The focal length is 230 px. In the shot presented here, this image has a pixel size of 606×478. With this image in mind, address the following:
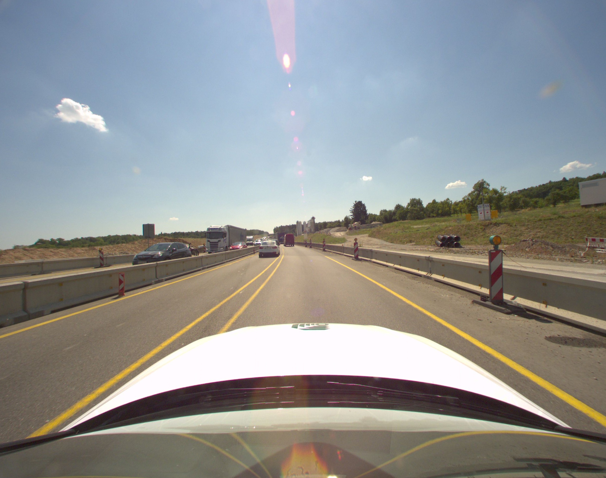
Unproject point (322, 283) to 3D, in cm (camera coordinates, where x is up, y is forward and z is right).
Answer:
(-154, 770, 51)

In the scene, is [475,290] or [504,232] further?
[504,232]

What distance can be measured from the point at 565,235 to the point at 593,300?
30999 mm

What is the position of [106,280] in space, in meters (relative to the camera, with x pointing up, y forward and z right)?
(-1.25, 6.68, -5.92)

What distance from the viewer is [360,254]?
15828mm

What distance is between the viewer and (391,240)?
45703 millimetres

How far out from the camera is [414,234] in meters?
41.5

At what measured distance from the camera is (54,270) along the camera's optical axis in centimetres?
1456

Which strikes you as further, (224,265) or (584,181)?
(584,181)

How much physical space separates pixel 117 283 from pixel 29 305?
1719 mm

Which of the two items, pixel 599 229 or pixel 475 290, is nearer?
pixel 475 290

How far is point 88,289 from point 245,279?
15.0 ft

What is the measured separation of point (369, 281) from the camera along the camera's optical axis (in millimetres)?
7786

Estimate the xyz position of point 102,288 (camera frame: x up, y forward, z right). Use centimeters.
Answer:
(-144, 653, -589)

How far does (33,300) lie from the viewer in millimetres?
4915

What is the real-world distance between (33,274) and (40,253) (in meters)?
62.2

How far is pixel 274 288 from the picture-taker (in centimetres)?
721

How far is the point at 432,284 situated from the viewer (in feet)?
23.0

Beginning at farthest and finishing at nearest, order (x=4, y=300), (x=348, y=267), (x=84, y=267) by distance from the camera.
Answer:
(x=84, y=267), (x=348, y=267), (x=4, y=300)

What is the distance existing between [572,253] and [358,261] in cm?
1732

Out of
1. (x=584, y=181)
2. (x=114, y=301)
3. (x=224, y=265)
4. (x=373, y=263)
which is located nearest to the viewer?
(x=114, y=301)

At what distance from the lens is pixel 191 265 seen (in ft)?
38.2

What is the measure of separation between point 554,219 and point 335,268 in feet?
103
